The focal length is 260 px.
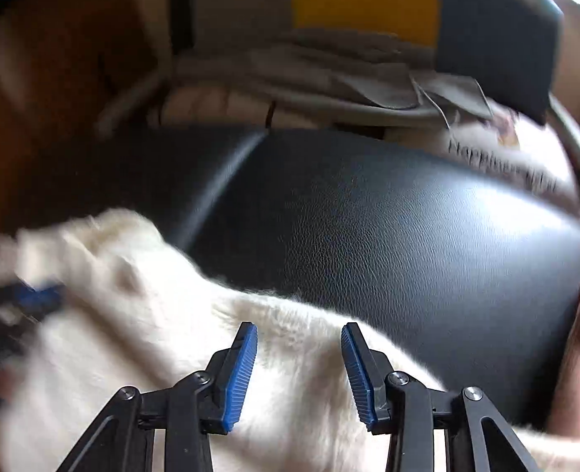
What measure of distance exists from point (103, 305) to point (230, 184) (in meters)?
0.15

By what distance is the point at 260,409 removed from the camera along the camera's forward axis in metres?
0.10

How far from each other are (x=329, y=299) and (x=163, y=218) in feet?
0.54

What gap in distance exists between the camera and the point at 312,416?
10.0 cm

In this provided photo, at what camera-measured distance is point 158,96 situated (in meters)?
0.61

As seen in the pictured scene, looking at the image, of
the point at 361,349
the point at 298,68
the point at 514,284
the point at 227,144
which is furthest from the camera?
the point at 298,68

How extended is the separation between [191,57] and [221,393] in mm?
881

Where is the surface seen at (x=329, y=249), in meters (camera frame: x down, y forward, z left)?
(0.010, 0.178, -0.028)

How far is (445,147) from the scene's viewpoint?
393 mm

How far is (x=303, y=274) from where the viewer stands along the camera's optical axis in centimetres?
17.1

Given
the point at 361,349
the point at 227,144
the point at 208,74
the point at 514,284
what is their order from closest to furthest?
the point at 361,349 → the point at 514,284 → the point at 227,144 → the point at 208,74

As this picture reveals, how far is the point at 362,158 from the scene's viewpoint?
0.725 feet

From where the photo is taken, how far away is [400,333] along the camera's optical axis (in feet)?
0.45

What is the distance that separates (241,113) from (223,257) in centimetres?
42.1

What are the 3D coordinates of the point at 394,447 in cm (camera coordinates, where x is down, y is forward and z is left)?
(5.3, 4.4, -2.7)

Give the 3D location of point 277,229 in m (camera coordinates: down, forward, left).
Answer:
(-0.005, 0.194, 0.010)

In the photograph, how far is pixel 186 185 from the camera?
9.24 inches

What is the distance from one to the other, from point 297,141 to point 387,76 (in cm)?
37.0

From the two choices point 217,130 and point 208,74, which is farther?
point 208,74

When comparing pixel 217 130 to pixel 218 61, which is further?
pixel 218 61

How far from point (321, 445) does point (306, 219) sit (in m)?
0.15

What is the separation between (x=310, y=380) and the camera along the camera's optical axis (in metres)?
0.11

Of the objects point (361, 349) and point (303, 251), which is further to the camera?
point (303, 251)
